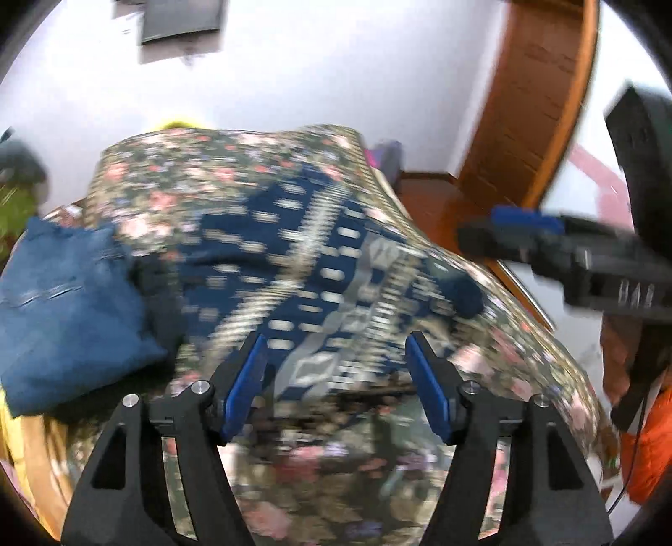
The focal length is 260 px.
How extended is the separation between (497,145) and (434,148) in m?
0.535

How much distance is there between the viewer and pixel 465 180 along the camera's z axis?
1954mm

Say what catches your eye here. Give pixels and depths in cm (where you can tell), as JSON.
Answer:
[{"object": "dark screen", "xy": [181, 21]}, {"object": "floral bedspread", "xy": [201, 177], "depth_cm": 47.4}, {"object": "navy patterned garment", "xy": [311, 273]}, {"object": "brown wooden door", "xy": [534, 97]}]

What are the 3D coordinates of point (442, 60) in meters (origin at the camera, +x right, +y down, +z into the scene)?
(0.734, -1.456, 1.223)

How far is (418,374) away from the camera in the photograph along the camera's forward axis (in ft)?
0.313

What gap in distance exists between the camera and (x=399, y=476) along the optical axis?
0.149 m

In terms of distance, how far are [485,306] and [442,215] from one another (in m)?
1.518

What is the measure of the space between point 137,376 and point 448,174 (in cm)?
248.9

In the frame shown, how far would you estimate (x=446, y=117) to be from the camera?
5.363 feet

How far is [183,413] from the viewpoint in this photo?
60mm

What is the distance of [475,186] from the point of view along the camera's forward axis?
6.150ft

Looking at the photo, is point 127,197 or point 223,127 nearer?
point 127,197

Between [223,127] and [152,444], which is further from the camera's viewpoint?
[223,127]

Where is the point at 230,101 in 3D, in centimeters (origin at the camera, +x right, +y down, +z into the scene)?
(-53.9, -85.7, 101.9)

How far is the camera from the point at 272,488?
14.7 centimetres

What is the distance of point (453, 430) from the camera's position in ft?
0.198

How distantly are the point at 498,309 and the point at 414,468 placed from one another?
0.829ft

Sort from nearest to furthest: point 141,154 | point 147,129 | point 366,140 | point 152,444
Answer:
point 152,444 → point 141,154 → point 147,129 → point 366,140
